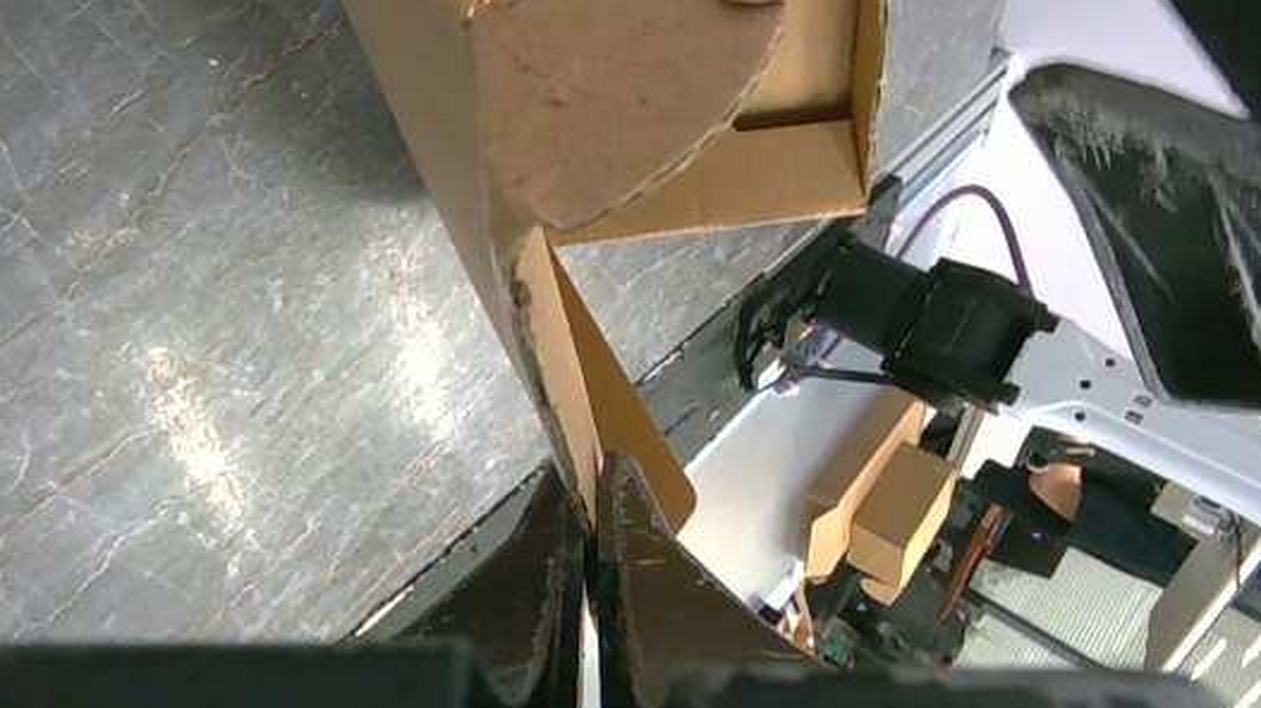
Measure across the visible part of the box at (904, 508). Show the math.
Real size ~ 14.1 cm
Endpoints: (866, 572), (935, 458)
Size in pixels = sqrt((935 - 866)**2 + (572 - 458)**2) = 133 px
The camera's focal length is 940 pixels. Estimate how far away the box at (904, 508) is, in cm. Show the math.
Distance from the camera = focal length * real size / size in pixels = 940 * 14.1 / 133 = 99.7 cm
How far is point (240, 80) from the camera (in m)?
0.237
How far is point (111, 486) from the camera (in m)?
0.263
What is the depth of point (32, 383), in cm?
23.1
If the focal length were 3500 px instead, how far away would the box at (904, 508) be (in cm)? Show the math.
Distance from the camera = focal length * real size / size in pixels = 3500 * 14.1 / 133 = 371.1 cm
